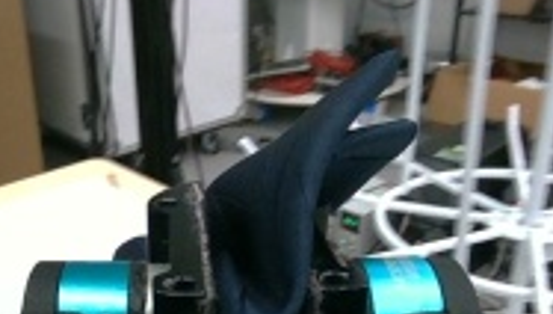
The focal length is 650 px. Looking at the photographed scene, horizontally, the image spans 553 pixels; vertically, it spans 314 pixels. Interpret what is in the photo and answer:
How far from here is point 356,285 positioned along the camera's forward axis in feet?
0.281

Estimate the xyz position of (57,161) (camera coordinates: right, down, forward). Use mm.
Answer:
(-882, 15, 2501)

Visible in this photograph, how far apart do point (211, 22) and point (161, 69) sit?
3.668 ft

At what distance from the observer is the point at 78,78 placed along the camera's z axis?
7.771 feet

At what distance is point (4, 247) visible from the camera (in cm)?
62.1

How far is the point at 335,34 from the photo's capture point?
3355 mm

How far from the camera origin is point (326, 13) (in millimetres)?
3269

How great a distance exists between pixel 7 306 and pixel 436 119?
247.3 centimetres

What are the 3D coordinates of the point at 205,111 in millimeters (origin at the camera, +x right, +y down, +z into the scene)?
(-307, -192, 2734)

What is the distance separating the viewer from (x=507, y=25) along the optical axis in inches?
131.32

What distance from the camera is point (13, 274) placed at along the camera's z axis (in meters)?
0.572

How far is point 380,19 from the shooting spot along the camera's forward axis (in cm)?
367.2

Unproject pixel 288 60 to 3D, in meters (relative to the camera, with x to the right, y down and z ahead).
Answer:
(0.042, -0.469, 3.280)

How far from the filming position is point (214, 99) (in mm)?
2752
